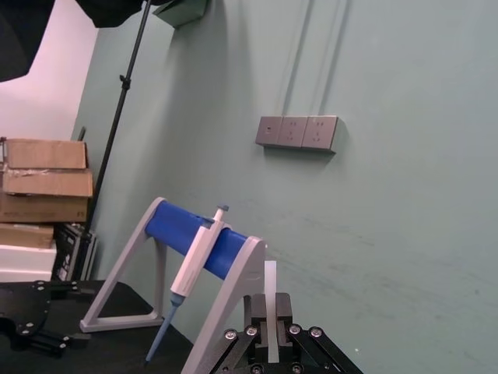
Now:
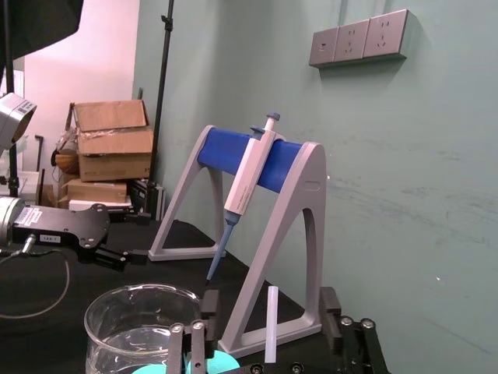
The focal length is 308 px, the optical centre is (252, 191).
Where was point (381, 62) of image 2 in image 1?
[316, 152]
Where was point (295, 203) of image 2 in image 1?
[237, 292]
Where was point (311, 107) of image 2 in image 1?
[254, 180]
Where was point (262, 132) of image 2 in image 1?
[212, 221]
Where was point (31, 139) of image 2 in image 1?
out of view
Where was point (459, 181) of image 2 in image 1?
[374, 263]
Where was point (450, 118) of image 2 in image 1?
[367, 209]
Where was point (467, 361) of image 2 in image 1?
out of view
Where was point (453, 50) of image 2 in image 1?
[370, 154]
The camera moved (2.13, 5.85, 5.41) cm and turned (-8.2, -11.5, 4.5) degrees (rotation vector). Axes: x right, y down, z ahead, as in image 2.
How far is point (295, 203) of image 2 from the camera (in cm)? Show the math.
Same point in image 1: (237, 292)
Lens distortion: small
Without the rotation = (237, 292) rotated by (8.2, 11.5, -4.5) degrees = (305, 244)
Shift in y = 244 - 203 = 41 px
Pixels from centre = 244 - 191 = 53 px
Depth = (focal length * move down - pixels from centre * move ahead) / shift = (308 * 5.85 - 53 * 5.41) / 41 = (1801.8 - 286.73) / 41 = 1515.07 / 41 = 37.0 cm
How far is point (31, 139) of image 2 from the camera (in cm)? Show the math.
Same point in image 1: out of view, so can't triangulate
Estimated depth ~ 219.5 cm
